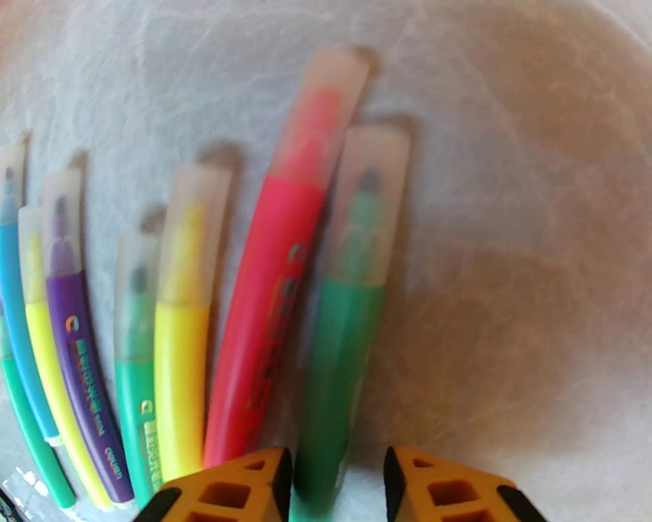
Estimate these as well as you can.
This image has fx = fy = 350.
In this frame rotated by 180 degrees, is the green pen at (377,151) to the left or right of the yellow pen at (200,187)? Answer: left
To approach the yellow pen at (200,187) from the side away from the green pen at (377,151), do I come in from the right or left, in the camera view? Answer: left
